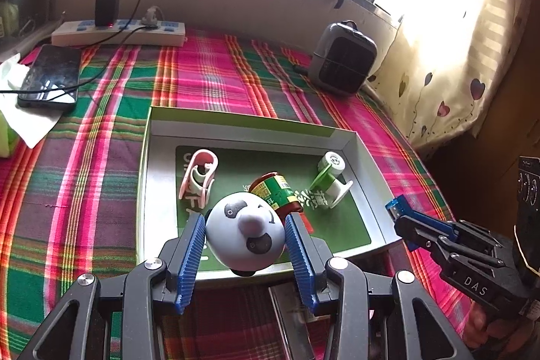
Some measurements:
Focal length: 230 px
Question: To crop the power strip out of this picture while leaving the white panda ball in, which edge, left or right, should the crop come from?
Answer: left

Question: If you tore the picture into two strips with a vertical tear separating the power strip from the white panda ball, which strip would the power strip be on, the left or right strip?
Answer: left

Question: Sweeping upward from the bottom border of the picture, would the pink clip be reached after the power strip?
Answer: no

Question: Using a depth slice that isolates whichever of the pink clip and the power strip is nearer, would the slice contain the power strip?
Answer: no

